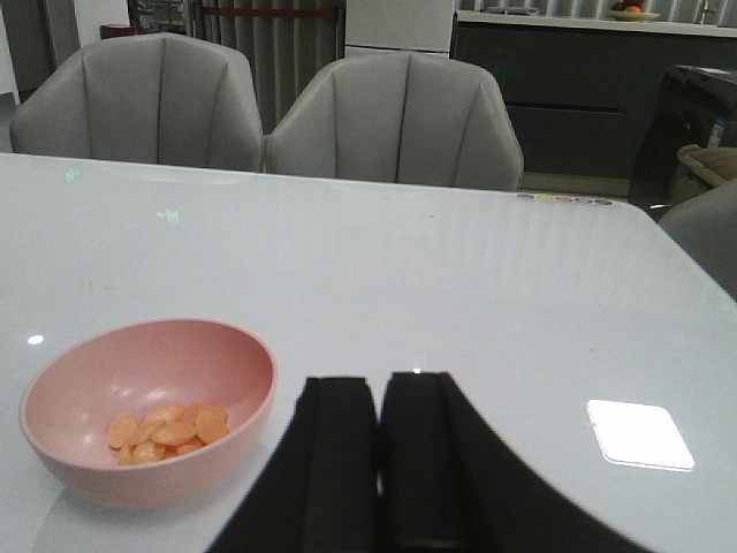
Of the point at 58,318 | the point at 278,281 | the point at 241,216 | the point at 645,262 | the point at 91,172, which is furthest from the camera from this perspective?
the point at 91,172

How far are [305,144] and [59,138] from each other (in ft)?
1.590

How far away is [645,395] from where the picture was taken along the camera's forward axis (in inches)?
16.93

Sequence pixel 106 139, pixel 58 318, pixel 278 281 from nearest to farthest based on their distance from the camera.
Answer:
pixel 58 318 → pixel 278 281 → pixel 106 139

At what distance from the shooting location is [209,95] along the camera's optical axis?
1135mm

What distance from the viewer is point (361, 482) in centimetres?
8.5

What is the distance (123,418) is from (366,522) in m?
0.323

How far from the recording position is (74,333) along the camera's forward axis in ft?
1.531

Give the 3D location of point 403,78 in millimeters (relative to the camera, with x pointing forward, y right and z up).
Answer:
(1141, 77, 370)

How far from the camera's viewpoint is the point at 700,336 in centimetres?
51.1

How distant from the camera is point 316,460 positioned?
8.9 centimetres

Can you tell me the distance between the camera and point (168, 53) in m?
1.169

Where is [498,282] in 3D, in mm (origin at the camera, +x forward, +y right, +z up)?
(588, 137, -20)

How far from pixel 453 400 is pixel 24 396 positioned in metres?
0.280

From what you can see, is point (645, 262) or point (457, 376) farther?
point (645, 262)

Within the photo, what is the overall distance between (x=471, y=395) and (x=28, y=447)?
0.960ft

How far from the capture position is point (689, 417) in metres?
0.409

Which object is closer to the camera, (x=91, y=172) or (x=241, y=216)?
(x=241, y=216)

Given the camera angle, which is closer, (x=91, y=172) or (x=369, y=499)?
(x=369, y=499)

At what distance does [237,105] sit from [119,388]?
0.830 meters

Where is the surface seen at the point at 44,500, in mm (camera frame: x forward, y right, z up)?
(316, -177, -131)

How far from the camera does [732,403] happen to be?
0.427m

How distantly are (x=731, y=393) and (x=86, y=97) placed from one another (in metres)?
1.178
